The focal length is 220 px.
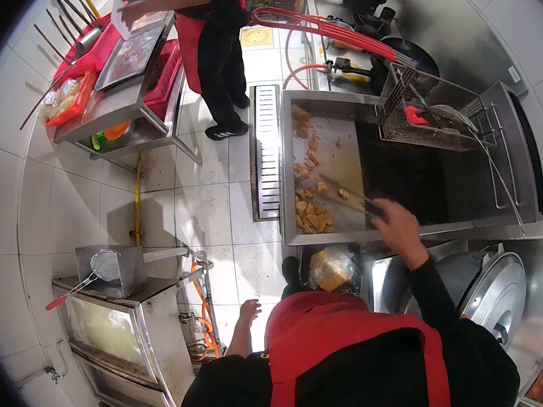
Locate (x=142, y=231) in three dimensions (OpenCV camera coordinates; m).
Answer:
(-0.940, 0.193, 1.344)

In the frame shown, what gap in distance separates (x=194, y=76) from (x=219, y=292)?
1.25 meters

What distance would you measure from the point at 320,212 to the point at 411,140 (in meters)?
0.31

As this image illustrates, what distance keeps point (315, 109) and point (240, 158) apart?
91.6 centimetres

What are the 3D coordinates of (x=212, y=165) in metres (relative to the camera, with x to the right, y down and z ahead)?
(-0.407, -0.261, 1.431)

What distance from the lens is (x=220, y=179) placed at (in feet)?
4.61

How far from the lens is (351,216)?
0.55 metres

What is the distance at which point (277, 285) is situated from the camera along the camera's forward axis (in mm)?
1300

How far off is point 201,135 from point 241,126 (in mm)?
315

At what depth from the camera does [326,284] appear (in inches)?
37.24

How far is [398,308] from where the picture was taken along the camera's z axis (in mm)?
684

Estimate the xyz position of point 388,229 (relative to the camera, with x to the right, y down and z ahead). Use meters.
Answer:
(0.226, 0.051, 0.371)

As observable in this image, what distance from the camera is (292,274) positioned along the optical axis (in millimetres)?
1328

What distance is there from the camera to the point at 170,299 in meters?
0.71

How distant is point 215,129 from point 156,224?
770 mm

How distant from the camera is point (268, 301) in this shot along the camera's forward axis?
130.2cm

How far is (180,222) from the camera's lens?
1385 mm
